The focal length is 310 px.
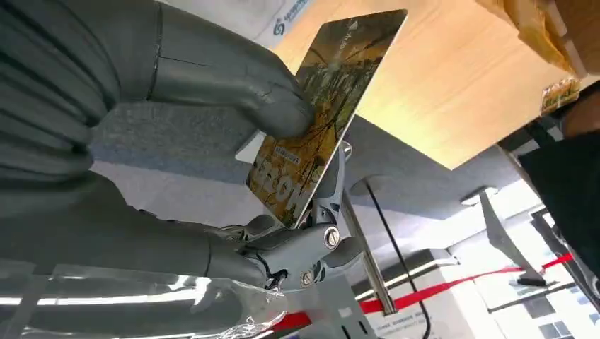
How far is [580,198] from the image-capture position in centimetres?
58.9

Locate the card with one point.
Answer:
(330, 98)

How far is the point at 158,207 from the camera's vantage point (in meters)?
1.64

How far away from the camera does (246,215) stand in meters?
2.07

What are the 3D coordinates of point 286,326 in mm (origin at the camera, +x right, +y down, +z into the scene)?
(-47, 500, 978)

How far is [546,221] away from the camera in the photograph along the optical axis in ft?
14.33

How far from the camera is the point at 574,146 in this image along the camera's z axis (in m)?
0.61

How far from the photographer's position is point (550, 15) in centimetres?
15.0

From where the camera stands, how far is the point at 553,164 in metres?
0.64

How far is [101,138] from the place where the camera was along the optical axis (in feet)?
3.76
